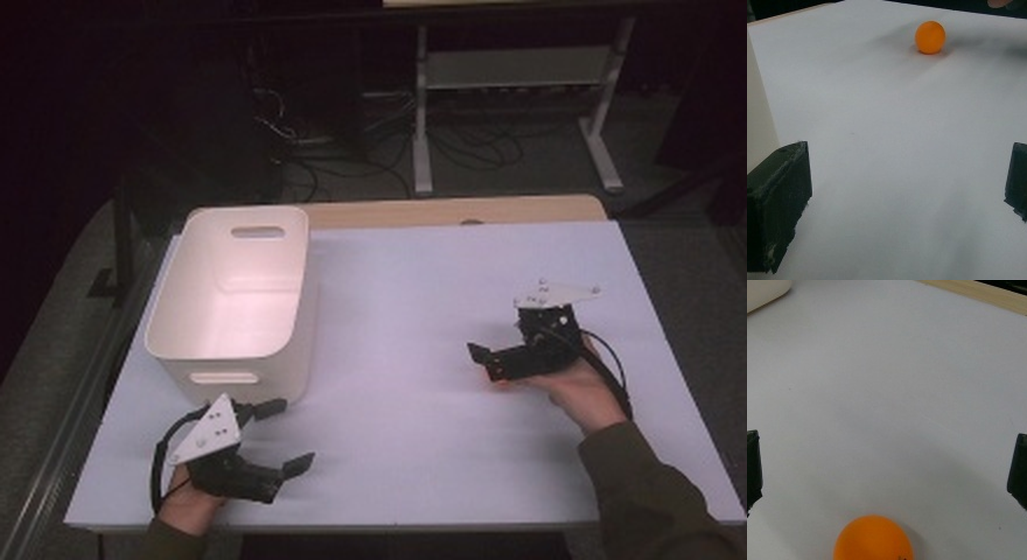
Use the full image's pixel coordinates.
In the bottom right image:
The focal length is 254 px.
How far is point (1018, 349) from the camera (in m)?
0.238
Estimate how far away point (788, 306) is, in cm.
30.7
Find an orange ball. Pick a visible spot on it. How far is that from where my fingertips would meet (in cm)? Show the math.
Where the fingertips would meet: pixel (878, 439), depth ≈ 11.2 cm
Orange ball: pixel (873, 539), depth ≈ 11.6 cm
Ahead = object depth - fingertip depth = 11.6 - 11.2 = 0.4 cm
Right of the fingertips ≈ -0.2 cm
Down from the fingertips ≈ 4.7 cm
Distance = √(ahead² + right² + down²) = √(0.4² + (-0.2)² + 4.7²) = 4.7 cm
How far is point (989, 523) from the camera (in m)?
0.149
